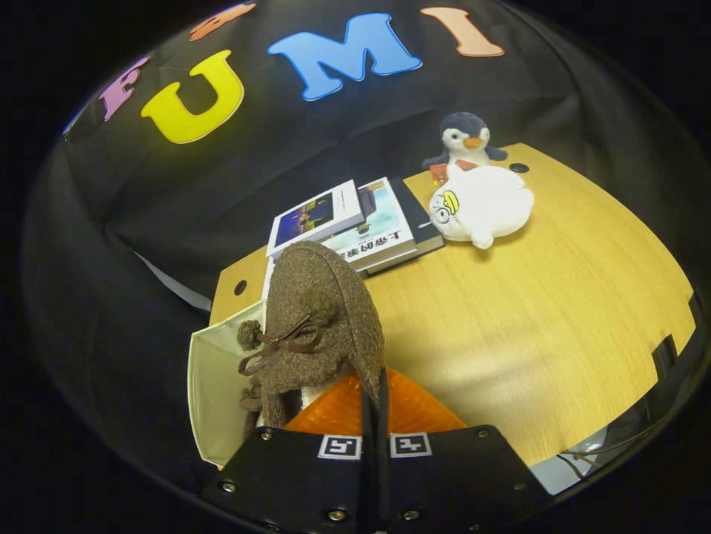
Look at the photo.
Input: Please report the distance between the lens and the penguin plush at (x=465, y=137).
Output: ~36.3 cm
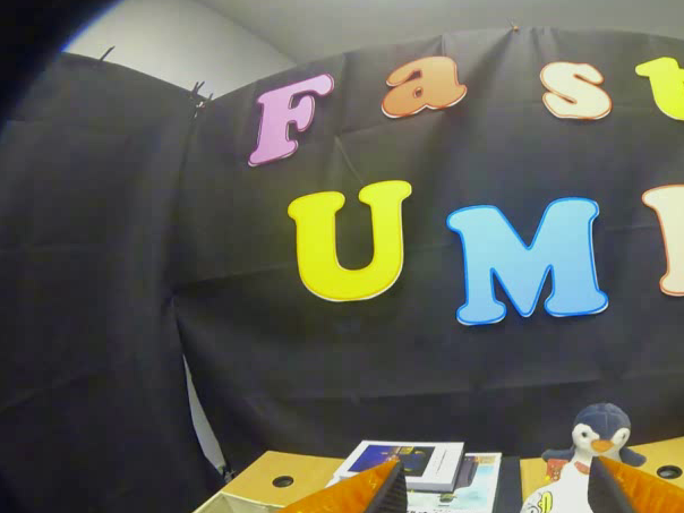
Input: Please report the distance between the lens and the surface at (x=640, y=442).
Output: ~53.6 cm
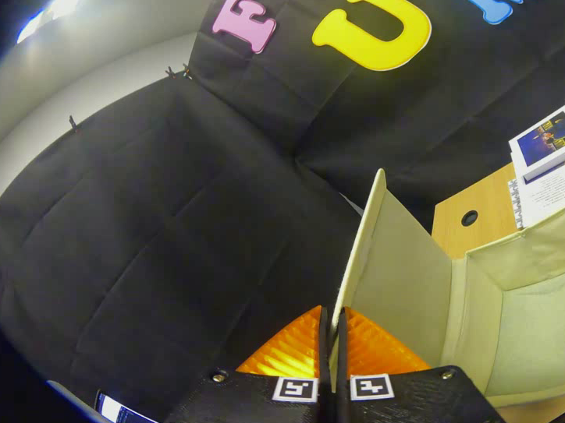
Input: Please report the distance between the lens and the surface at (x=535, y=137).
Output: ~33.0 cm
